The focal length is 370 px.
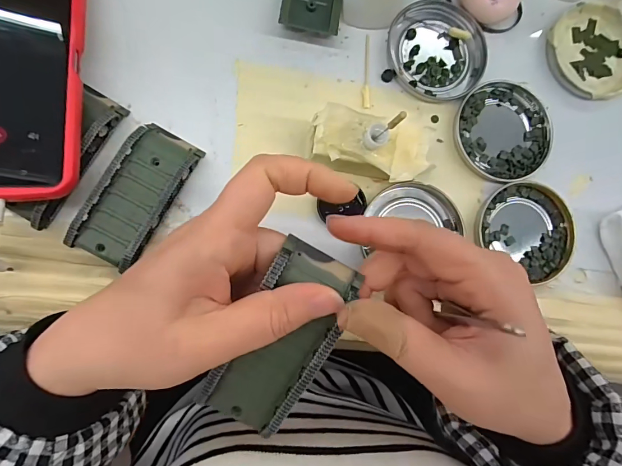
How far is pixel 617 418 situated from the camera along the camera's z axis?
181mm

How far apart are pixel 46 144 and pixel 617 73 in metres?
0.436

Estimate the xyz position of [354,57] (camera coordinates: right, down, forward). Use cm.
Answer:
(3.4, -13.6, 28.9)

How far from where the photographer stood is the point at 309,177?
0.536 feet

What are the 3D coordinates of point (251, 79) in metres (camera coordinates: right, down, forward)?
(-0.044, -0.115, 0.278)

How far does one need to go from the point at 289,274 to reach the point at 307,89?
0.171 metres

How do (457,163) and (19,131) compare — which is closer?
(19,131)

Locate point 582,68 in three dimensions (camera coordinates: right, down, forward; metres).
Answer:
(0.228, -0.138, 0.313)

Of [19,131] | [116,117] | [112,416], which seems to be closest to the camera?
[112,416]

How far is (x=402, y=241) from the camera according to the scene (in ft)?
0.546

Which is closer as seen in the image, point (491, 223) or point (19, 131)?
point (19, 131)

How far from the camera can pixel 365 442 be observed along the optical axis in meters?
0.216

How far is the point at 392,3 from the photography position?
0.878ft

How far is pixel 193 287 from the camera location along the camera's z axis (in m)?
0.147

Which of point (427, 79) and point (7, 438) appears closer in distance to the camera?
point (7, 438)

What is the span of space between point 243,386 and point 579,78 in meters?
0.353

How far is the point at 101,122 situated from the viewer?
24.4cm

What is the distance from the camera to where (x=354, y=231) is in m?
0.173

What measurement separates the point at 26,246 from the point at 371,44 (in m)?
0.285

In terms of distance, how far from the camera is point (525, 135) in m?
0.302

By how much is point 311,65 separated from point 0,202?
8.71 inches

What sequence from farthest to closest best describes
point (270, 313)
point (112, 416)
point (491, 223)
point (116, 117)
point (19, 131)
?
point (491, 223) → point (116, 117) → point (19, 131) → point (112, 416) → point (270, 313)

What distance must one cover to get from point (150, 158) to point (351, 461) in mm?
221
